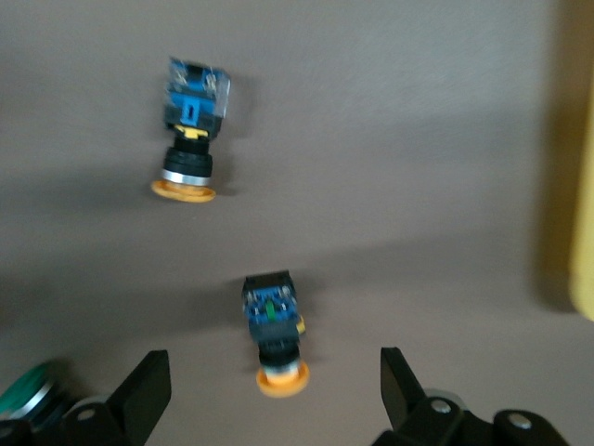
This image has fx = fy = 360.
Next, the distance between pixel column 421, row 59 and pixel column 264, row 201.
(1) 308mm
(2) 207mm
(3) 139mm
3
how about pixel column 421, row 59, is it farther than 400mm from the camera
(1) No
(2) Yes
1
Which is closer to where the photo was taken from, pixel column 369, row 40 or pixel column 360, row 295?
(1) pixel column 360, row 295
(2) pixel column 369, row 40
2
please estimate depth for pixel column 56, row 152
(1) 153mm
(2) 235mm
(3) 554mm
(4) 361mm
2
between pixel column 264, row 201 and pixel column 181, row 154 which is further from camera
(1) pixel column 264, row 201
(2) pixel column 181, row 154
1
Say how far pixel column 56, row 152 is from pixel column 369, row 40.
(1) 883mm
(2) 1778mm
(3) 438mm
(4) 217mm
4
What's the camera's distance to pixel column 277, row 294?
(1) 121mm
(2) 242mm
2
